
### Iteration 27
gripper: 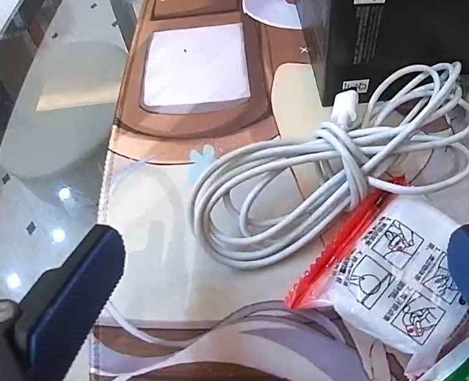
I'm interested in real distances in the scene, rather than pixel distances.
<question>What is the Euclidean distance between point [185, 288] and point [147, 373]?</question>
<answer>3.7 centimetres</answer>
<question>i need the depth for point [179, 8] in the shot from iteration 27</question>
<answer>23.2 centimetres</answer>

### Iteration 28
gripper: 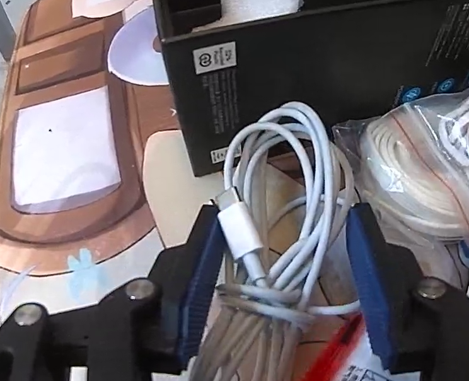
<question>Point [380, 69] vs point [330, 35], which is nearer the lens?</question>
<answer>Point [330, 35]</answer>
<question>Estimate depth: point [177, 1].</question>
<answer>20.1 centimetres</answer>
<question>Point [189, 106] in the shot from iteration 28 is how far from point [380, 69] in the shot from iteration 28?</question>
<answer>7.4 centimetres</answer>
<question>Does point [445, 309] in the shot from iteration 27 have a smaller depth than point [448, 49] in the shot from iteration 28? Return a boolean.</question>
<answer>True</answer>

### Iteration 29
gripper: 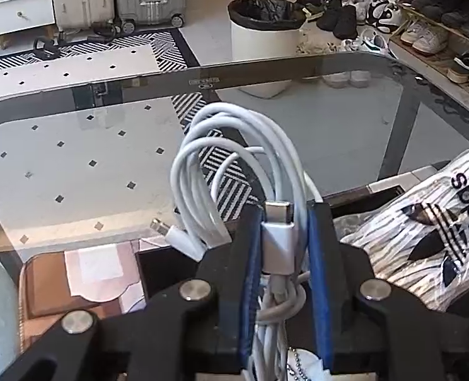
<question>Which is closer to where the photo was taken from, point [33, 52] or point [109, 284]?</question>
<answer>Point [109, 284]</answer>
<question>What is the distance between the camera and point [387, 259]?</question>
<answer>16.5 centimetres</answer>
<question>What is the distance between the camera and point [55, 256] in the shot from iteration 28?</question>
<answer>15.1 centimetres</answer>
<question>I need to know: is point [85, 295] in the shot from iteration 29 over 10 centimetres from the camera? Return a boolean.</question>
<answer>True</answer>

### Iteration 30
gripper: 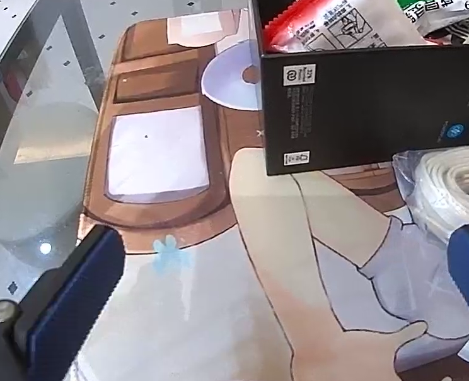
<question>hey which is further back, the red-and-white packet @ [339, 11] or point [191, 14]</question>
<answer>Point [191, 14]</answer>
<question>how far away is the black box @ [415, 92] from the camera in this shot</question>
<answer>15.0 centimetres</answer>

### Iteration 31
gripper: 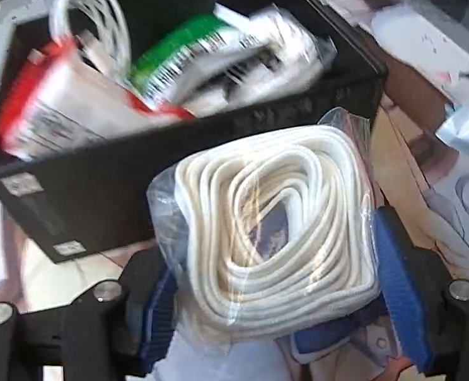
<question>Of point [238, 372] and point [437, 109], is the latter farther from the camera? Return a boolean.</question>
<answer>True</answer>
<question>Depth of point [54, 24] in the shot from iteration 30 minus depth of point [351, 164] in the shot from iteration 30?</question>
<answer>14.4 centimetres</answer>
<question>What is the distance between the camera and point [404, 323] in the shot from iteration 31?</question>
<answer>8.0 centimetres</answer>
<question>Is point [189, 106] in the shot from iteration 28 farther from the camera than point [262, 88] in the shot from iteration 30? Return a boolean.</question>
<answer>False</answer>
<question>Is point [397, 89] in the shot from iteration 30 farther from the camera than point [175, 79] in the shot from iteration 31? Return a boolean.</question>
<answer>False</answer>
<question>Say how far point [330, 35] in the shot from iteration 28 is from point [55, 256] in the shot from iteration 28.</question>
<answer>13.8 centimetres</answer>
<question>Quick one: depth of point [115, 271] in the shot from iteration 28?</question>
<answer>14.7 centimetres</answer>
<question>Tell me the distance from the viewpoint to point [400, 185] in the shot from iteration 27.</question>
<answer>13.5 centimetres</answer>
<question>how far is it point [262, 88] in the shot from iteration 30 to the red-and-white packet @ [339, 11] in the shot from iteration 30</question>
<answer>4.3 centimetres</answer>
